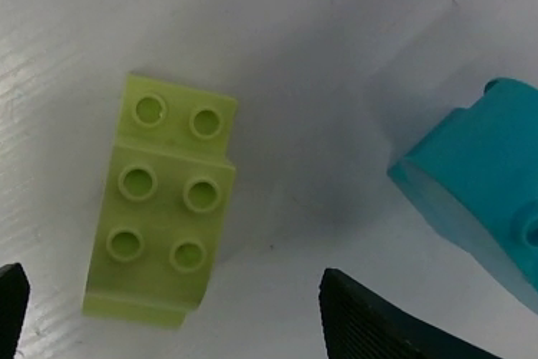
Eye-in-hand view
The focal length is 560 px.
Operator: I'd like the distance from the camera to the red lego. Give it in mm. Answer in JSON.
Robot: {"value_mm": null}
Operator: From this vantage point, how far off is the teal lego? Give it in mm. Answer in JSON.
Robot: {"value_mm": 126}
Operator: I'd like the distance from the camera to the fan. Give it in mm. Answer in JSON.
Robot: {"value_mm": null}
